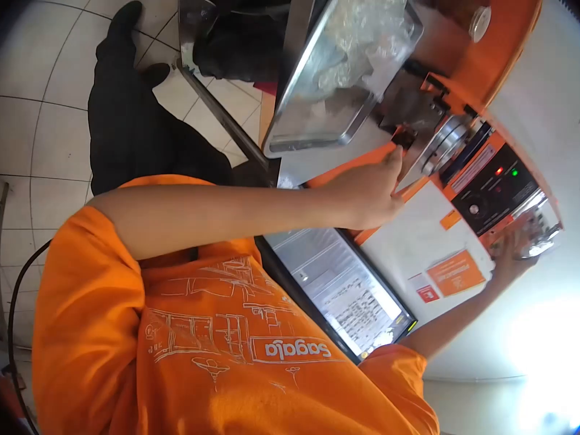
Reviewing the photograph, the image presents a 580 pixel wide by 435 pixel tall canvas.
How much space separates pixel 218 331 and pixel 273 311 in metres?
0.067

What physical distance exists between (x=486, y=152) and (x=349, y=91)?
0.297 m

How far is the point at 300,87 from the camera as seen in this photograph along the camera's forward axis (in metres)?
0.254

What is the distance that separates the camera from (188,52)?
0.624 meters

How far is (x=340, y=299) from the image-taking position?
4.015 feet

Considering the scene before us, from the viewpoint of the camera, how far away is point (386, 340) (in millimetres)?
1094

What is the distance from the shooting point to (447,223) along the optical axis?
0.787 meters

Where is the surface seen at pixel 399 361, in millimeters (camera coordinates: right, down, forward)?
(180, 241, 282)

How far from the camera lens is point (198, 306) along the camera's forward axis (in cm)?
21.0

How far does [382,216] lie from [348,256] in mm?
1276

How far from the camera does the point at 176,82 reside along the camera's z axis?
77.7cm

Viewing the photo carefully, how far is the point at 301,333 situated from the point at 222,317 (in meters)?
0.089

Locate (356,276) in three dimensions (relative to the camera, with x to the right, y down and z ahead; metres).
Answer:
(0.426, 0.375, 1.349)

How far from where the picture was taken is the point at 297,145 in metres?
0.334

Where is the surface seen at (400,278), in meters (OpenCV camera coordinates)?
(0.660, 0.365, 1.189)

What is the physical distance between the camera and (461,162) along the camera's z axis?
0.389 metres

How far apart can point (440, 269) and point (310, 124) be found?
102.3 centimetres
